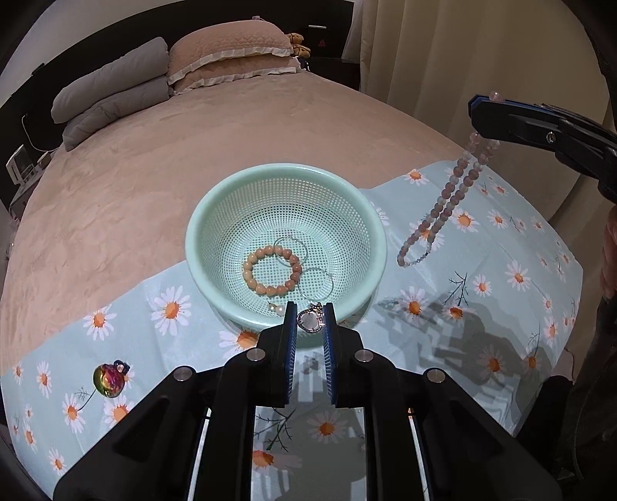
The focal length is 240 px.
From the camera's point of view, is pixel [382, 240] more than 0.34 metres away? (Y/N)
N
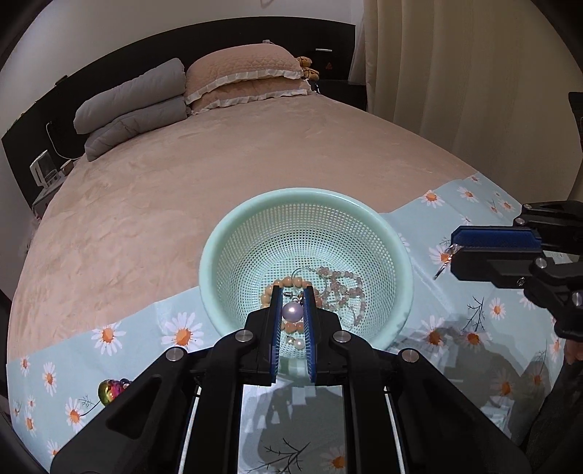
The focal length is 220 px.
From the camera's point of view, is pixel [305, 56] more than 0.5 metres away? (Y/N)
Y
